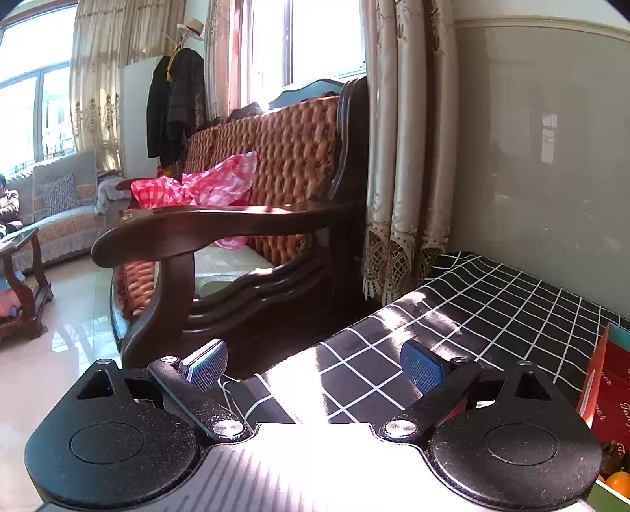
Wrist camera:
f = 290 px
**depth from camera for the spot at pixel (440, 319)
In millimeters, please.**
That's 340 mm.

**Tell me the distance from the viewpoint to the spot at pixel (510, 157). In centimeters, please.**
Roughly 45.8 cm from the viewpoint.

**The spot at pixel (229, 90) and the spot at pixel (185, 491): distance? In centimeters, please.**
I get 179.9 cm.

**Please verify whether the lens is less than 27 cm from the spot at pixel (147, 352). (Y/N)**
N.

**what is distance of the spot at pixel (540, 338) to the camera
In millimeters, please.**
286 mm from the camera.

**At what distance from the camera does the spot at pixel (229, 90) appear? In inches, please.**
It's about 55.3 in away.

